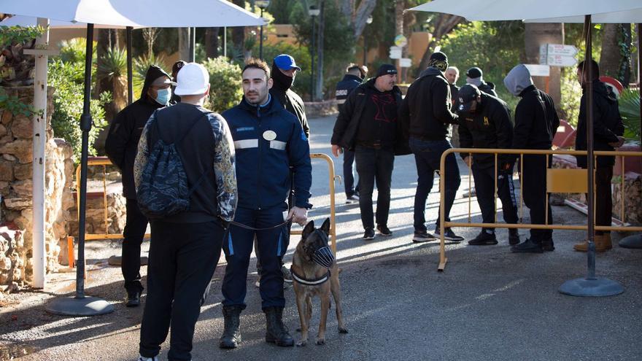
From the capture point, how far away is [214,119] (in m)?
5.16

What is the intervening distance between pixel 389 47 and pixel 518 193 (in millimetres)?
49383

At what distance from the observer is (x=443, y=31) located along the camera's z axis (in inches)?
1976

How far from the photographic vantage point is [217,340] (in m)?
6.26

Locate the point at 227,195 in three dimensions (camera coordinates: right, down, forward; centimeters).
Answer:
(-53, 9, 517)

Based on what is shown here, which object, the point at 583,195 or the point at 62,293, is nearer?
the point at 62,293

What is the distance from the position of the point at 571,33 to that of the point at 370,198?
16971mm

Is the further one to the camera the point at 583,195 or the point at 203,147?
the point at 583,195

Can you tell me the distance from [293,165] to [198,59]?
2445 cm

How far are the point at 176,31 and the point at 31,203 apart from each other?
75.9 ft

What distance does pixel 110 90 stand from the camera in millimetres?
17312

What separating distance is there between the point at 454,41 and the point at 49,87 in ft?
70.2

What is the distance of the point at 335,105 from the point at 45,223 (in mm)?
30902

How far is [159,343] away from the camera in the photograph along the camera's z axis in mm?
5324

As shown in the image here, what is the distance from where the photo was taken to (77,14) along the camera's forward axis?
20.0ft

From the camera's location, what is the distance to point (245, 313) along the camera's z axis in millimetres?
7000

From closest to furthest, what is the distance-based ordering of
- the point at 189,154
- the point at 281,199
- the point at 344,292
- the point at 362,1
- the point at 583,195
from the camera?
1. the point at 189,154
2. the point at 281,199
3. the point at 344,292
4. the point at 583,195
5. the point at 362,1

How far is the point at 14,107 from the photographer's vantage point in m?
7.18

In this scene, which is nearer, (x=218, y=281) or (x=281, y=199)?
(x=281, y=199)

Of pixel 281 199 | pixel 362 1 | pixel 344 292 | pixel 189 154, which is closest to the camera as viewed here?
pixel 189 154

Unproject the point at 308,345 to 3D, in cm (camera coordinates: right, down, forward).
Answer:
(-9, 111, 612)

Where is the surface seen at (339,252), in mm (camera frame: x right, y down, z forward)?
(193, 749, 9430)

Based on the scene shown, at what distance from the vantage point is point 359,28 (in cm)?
4756
